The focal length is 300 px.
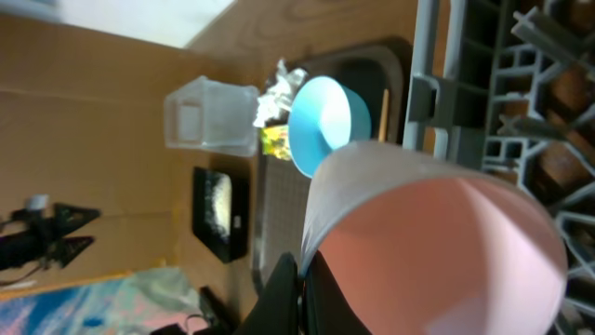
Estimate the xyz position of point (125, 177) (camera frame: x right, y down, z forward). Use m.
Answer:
(-0.597, 0.039, 1.056)

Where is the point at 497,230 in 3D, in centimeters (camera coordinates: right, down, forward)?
(7.6, 2.4, 11.3)

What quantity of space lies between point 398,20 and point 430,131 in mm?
170

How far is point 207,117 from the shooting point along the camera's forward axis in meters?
0.558

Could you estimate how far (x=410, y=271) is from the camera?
0.135 m

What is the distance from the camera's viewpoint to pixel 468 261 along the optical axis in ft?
0.405

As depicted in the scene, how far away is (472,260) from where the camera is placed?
122 millimetres

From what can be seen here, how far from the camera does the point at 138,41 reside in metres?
1.031

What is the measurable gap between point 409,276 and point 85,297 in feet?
4.112

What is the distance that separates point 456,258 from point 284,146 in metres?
0.380

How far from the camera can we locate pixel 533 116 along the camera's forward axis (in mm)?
209

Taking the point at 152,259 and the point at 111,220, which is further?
the point at 152,259

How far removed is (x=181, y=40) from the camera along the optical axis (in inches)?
40.08

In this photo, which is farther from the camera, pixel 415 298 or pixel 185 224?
pixel 185 224

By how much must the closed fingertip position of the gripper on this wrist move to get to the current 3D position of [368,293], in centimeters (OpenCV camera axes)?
(3.3, 2.2, 3.9)

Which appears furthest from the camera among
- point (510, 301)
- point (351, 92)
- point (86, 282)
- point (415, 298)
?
point (86, 282)

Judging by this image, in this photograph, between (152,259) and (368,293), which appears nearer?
(368,293)

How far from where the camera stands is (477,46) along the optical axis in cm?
22.0

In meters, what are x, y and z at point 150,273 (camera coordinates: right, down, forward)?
(-0.547, 0.404, 1.134)

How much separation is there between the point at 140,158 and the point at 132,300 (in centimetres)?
52.7

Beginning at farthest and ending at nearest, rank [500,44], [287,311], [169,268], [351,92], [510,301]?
[169,268] → [351,92] → [500,44] → [510,301] → [287,311]

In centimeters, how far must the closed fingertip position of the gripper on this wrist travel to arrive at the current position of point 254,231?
51.3

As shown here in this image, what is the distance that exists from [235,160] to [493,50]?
0.534m

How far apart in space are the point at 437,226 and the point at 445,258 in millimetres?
14

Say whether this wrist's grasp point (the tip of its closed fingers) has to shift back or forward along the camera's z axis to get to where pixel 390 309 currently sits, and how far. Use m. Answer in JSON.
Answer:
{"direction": "forward", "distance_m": 0.035}

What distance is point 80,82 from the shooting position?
3.147 ft

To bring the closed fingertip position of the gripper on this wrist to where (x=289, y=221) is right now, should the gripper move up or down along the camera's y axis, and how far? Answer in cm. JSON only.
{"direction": "down", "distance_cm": 5.4}
